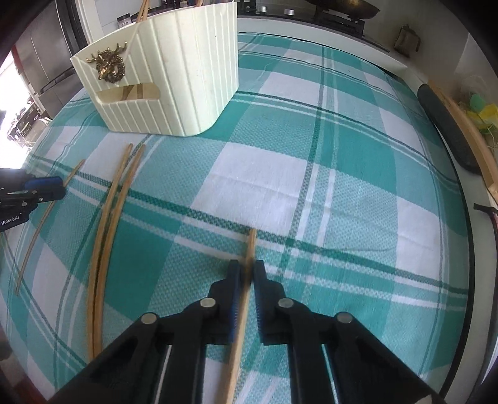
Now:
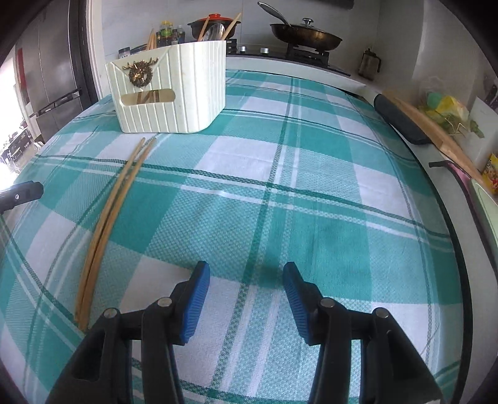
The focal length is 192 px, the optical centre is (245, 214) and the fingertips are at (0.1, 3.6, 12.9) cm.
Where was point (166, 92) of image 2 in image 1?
[149, 87]
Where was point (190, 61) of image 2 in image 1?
[174, 41]
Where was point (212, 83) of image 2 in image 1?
[215, 63]
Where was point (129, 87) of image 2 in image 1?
[101, 82]
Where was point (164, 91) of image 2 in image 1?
[145, 86]
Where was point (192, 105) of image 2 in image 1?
[186, 101]
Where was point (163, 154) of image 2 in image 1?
[153, 175]
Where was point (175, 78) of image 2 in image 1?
[155, 68]
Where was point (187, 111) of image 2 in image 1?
[179, 109]
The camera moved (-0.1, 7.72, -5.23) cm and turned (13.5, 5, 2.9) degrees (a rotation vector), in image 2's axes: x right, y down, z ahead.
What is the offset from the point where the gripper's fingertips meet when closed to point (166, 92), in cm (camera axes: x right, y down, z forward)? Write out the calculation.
Match in image 1: (149, 87)
Lens distortion: too large to triangulate
Estimated depth: about 18.6 cm
Right of the camera: about -9.7 cm
Down from the camera: about -15.1 cm
Offset = (right, down, depth) - fingertips = (-9.7, -15.1, 18.6) - (0.1, 3.6, 12.9) = (-9.8, -18.7, 5.7) cm
Between the fingers? no
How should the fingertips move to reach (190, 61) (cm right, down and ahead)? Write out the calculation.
Match in image 1: (174, 41)
Lens distortion: too large to triangulate
Estimated depth: about 15.5 cm
Right of the camera: about -6.1 cm
Down from the camera: about -17.0 cm
Offset = (right, down, depth) - fingertips = (-6.1, -17.0, 15.5) - (0.1, 3.6, 12.9) = (-6.2, -20.6, 2.6) cm
Between the fingers? no
